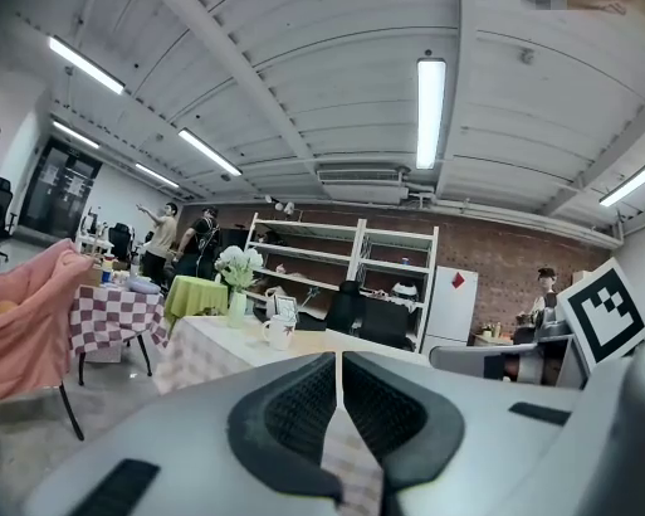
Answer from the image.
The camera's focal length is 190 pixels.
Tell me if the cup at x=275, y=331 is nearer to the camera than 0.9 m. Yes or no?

yes

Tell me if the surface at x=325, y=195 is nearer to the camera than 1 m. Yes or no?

no

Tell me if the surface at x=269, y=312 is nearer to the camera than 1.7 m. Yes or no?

yes

